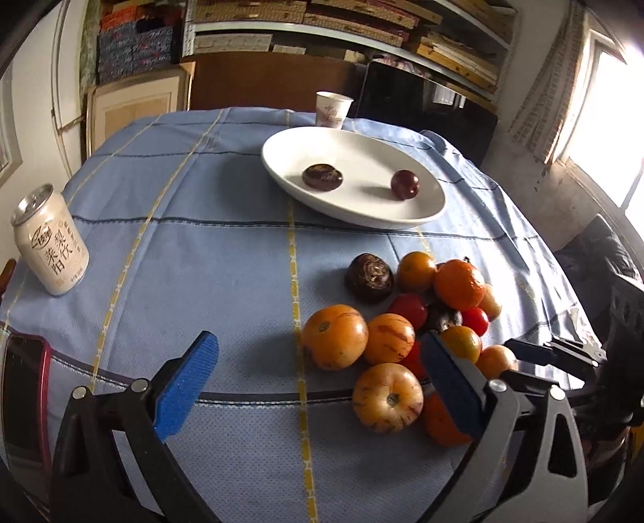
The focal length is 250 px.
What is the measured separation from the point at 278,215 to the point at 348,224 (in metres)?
0.08

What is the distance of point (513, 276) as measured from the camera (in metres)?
0.28

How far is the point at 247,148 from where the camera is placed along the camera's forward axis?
35.8 cm

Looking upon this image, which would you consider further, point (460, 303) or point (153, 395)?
point (460, 303)

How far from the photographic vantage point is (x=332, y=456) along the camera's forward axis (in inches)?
4.78

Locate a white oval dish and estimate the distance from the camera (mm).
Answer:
(353, 177), 336 mm

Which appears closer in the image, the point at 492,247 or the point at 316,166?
the point at 316,166

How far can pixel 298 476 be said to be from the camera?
0.357 ft

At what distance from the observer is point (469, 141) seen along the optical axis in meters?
1.24

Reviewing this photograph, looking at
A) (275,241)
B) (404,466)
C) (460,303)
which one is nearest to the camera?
(404,466)

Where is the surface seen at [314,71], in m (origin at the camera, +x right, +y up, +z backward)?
(-0.020, 0.979, -0.971)

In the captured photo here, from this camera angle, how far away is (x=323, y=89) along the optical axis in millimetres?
1050

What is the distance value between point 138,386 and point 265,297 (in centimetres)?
13.3

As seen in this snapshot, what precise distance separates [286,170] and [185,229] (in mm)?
150

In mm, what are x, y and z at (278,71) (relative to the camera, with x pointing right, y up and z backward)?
(-200, 964, -942)

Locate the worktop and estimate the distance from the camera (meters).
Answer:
(226, 250), 0.215 meters

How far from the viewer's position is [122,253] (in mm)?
186

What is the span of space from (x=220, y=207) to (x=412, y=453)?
0.29 m

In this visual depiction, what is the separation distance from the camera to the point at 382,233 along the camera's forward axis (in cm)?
27.3
